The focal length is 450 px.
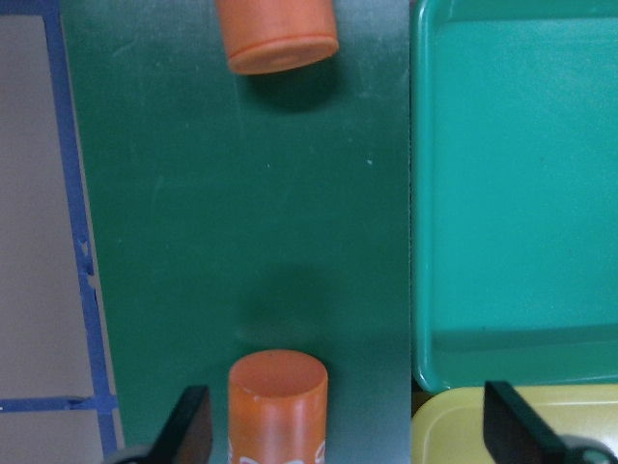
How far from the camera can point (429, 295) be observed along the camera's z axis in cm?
27.1

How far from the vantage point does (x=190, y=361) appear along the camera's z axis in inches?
8.66

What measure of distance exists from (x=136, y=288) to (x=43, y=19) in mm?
167

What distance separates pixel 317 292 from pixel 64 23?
161 millimetres

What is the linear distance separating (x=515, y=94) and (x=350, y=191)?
5.48 inches

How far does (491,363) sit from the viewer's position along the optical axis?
0.297 m

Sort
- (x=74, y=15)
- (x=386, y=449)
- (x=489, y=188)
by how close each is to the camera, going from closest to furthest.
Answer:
(x=74, y=15) → (x=386, y=449) → (x=489, y=188)

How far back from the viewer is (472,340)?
0.303 metres

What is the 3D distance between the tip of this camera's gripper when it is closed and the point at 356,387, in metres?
0.073

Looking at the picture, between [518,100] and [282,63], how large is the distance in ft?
0.546

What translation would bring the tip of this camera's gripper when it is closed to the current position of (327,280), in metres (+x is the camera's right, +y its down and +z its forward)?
(-0.004, -0.034, 0.057)

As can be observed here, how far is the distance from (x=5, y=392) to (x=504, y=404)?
310 millimetres

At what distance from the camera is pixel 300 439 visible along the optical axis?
7.53 inches

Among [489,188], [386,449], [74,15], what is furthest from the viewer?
[489,188]

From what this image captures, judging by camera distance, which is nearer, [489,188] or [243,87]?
[243,87]

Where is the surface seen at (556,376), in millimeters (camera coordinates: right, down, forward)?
(159, 93, 289)

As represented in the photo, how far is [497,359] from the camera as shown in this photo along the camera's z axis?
29.9cm

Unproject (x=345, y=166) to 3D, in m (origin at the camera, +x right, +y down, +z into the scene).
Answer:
(0.016, -0.030, 0.207)

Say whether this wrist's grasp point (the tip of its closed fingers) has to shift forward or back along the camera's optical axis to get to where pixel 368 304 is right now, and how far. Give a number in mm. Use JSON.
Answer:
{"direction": "forward", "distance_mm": 60}

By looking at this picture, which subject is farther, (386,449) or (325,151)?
(386,449)

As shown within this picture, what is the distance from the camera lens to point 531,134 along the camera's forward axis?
0.278 m

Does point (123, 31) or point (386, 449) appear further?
point (386, 449)

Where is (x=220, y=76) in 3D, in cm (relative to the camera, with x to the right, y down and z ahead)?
(-3.9, -6.8, 19.6)

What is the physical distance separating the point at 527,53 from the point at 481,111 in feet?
0.140

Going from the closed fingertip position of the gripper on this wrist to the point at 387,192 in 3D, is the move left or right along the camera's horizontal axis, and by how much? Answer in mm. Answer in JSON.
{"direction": "right", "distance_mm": 24}

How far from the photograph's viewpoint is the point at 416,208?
0.260m

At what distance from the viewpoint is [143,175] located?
7.94 inches
